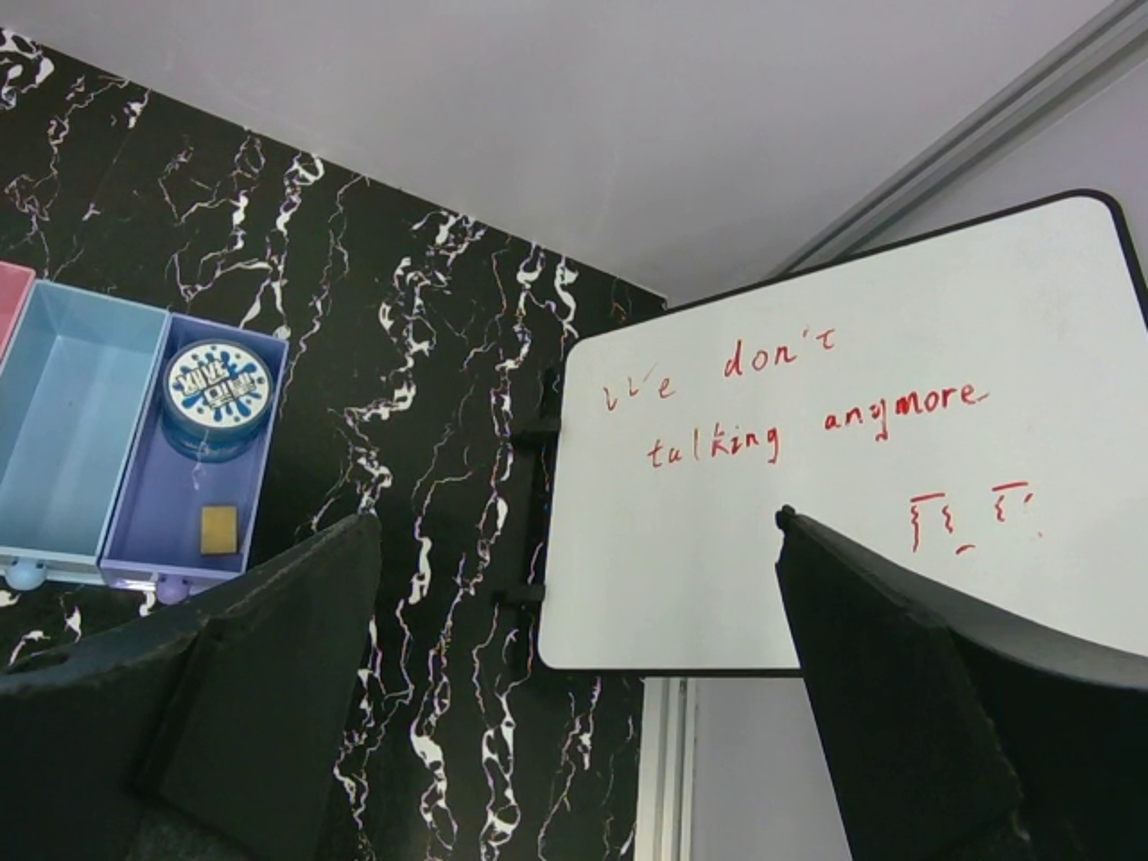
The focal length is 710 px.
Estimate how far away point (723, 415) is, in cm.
52.7
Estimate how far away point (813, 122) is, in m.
0.535
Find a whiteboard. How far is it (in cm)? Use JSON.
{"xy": [1007, 318], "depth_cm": 43.4}
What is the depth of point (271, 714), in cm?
9.8
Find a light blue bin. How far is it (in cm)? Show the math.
Location: (78, 368)
Edge pixels: (21, 587), (97, 294)
Size in the image = sqrt((97 - 21)**2 + (587 - 294)**2) = 303 px
Physical size ~ 18.7 cm
Depth = focal length * physical size / size in the image = 710 * 18.7 / 303 = 43.8 cm
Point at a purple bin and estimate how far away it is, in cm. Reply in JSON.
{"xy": [153, 539], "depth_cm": 46.3}
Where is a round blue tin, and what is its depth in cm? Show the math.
Location: (217, 384)
Edge pixels: (217, 339), (217, 461)
Size in the image = 461 - 339 = 122 px
Physical size ~ 8.4 cm
Depth = focal length * physical size / size in the image = 710 * 8.4 / 122 = 48.9 cm
